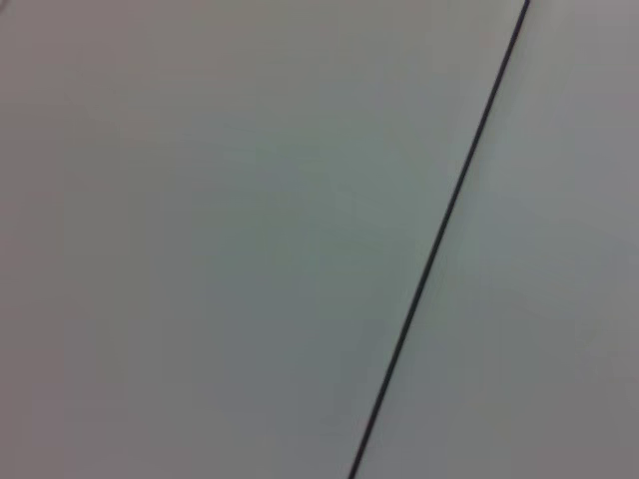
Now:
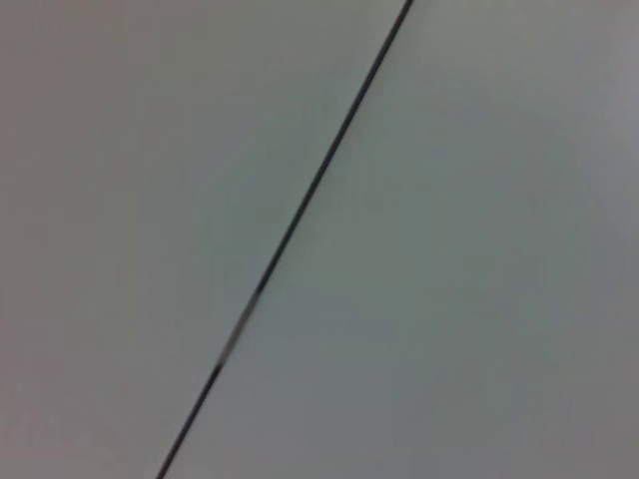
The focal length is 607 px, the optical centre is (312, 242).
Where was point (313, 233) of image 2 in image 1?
[378, 453]
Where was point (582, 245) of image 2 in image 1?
out of view
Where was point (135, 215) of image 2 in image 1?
[210, 453]
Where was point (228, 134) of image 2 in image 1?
[289, 366]
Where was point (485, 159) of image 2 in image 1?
[534, 362]
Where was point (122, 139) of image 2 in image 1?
[196, 383]
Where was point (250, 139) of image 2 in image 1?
[309, 368]
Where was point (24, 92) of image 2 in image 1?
[113, 352]
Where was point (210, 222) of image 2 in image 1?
[279, 452]
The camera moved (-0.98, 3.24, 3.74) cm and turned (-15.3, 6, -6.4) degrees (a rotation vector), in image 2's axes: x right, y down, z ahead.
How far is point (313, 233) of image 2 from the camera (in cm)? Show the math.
Same point in image 1: (378, 453)
Lens distortion: small
With the camera's turn undone = (378, 453) rotated by (15.3, -6, 6.4) degrees = (298, 285)
Disparity in y = 285 - 233 = 52 px
Pixels from centre = 285 - 242 = 43 px
Depth = (focal length · move down - pixels from centre · move ahead) / disparity = (607 · 3.24 - 43 · 3.74) / 52 = (1966.68 - 160.82) / 52 = 1805.86 / 52 = 34.7 cm
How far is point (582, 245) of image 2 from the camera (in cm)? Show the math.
Same point in image 1: out of view, so can't triangulate
Estimated depth ≈ 37.8 cm
